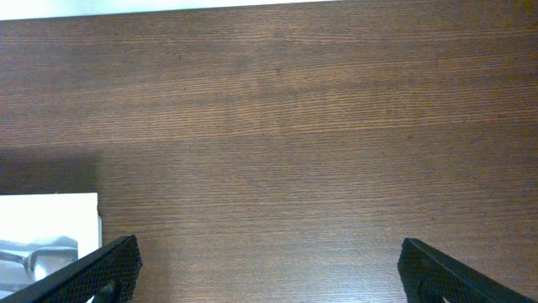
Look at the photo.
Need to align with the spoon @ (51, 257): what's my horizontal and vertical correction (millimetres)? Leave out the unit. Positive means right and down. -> [-224, 147]
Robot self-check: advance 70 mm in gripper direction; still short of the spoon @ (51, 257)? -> Yes
